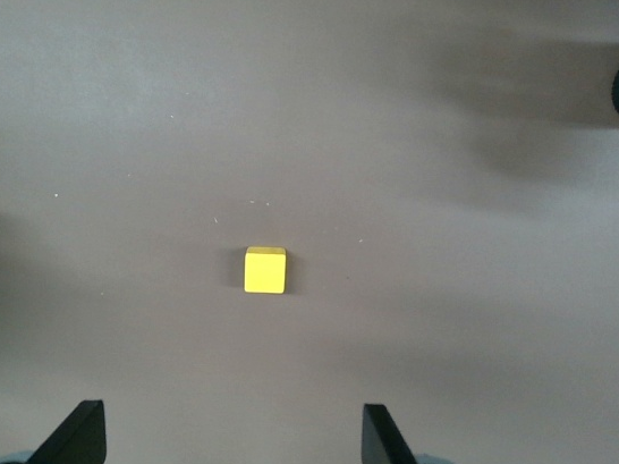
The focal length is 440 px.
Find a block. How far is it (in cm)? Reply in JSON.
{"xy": [266, 271], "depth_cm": 54.4}
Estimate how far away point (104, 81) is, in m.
0.560
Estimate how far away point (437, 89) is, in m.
0.539
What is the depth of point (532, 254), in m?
0.571
